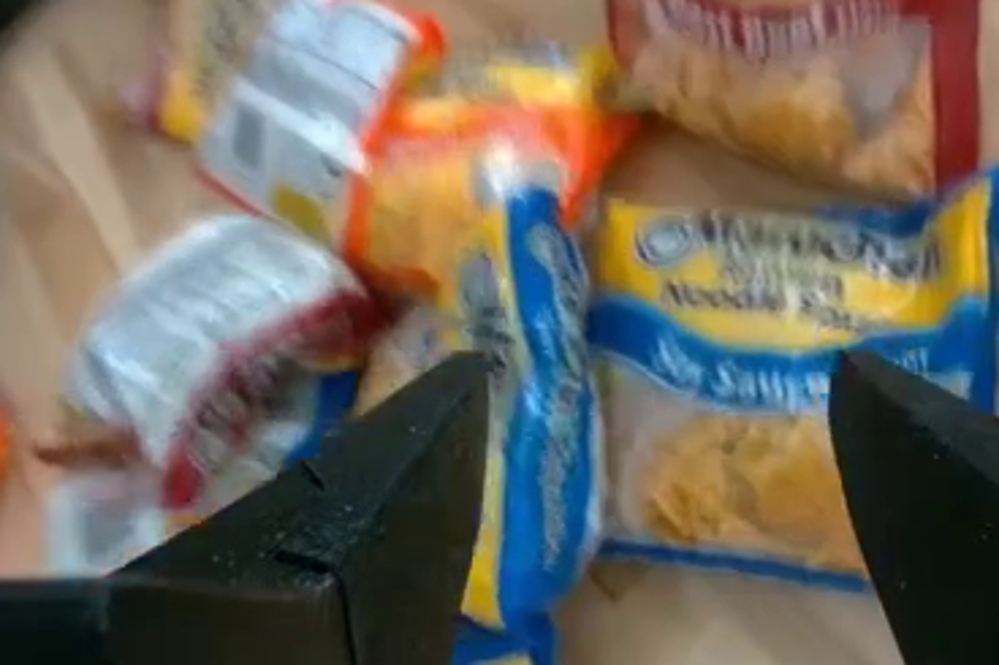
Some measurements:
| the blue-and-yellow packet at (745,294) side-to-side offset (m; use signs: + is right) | 0.030 |
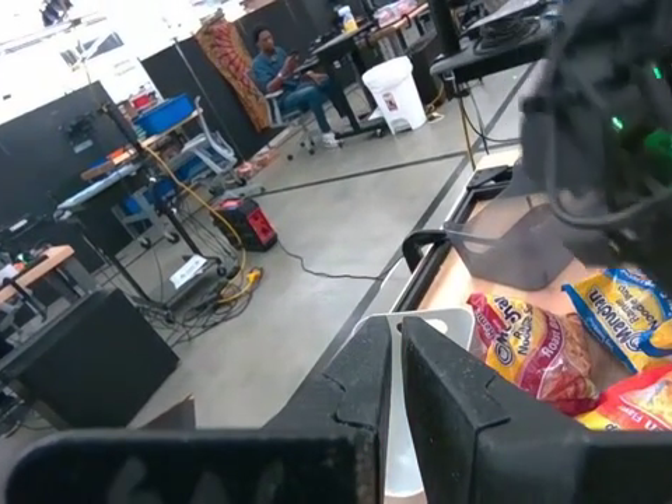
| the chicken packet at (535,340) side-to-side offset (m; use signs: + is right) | 0.153 |
